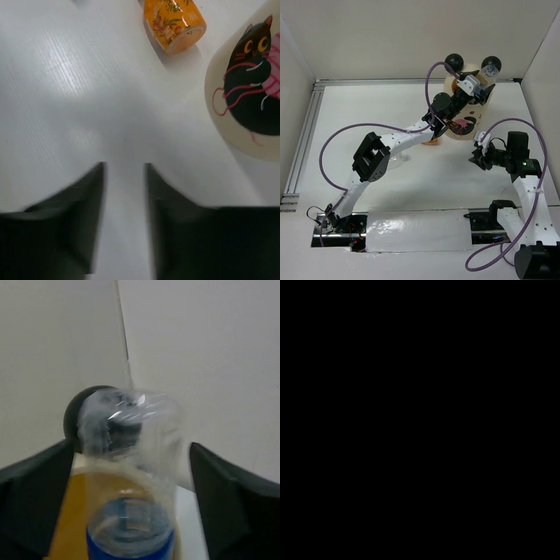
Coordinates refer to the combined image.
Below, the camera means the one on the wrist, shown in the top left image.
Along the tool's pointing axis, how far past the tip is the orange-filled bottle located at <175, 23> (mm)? 215mm
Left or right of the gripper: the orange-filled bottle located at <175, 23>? Right
